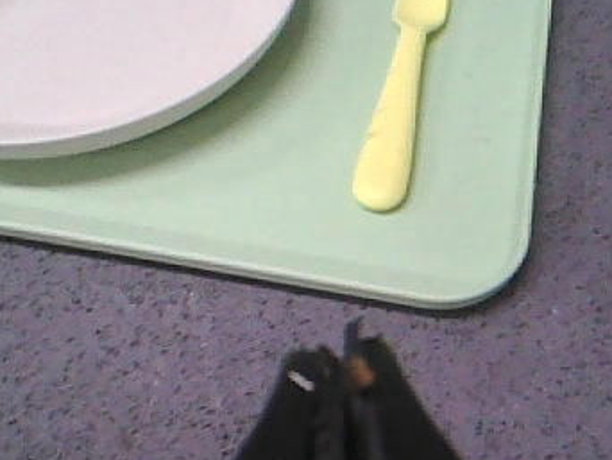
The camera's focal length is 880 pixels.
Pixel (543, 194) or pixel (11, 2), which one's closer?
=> pixel (543, 194)
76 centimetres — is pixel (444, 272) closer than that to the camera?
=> yes
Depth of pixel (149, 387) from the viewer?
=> roughly 31.0 centimetres
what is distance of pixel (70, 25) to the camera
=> roughly 41.8 centimetres
